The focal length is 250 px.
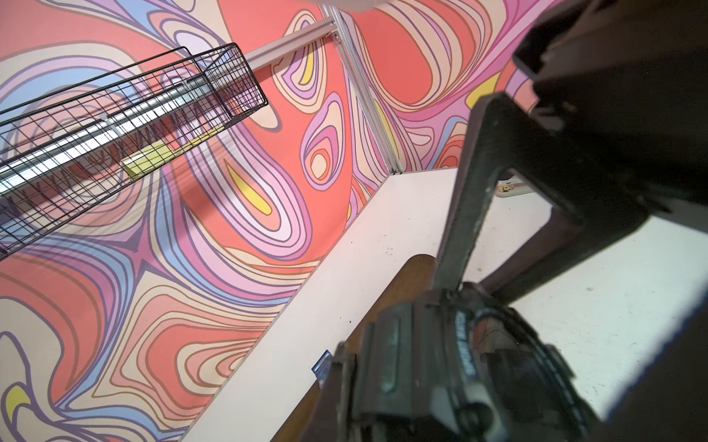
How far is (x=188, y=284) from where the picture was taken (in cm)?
49.8

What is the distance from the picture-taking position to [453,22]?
0.551 meters

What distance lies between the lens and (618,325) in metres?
0.283

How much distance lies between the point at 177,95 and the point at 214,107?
0.064m

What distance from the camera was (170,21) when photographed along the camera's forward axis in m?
0.471

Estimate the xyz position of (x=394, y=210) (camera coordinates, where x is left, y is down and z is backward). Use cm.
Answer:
(-10.8, -1.7, -68.3)

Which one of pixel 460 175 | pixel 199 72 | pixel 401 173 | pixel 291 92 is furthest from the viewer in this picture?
pixel 401 173

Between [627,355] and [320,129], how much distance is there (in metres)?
0.711

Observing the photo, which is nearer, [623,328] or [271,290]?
[623,328]

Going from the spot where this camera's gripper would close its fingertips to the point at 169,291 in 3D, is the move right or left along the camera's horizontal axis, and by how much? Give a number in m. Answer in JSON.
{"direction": "left", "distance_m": 0.359}

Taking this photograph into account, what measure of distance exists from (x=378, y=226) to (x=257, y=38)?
1.690ft

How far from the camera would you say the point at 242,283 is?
0.566 meters

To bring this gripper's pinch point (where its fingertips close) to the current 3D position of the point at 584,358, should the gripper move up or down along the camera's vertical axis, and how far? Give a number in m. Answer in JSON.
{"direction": "down", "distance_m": 0.098}

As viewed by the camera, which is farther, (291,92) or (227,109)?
(291,92)

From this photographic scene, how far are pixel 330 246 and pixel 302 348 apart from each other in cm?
30.1

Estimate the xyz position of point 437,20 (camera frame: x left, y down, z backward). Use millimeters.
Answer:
(-188, -422, -567)

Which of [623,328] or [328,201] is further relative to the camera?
[328,201]

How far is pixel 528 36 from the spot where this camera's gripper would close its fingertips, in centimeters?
12.4

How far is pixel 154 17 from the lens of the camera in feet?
1.495

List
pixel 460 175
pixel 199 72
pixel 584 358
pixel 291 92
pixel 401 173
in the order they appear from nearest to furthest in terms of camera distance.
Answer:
pixel 460 175 → pixel 584 358 → pixel 199 72 → pixel 291 92 → pixel 401 173

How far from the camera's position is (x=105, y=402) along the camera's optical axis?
1.345 feet

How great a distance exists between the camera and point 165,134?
467 millimetres

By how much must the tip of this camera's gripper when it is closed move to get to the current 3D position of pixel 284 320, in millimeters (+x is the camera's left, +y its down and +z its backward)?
(162, 170, -468)

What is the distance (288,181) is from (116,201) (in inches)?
13.20

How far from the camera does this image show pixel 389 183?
82.1cm

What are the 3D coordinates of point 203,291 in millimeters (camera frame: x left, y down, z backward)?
(317, 144, -514)

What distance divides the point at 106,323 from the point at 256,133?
442mm
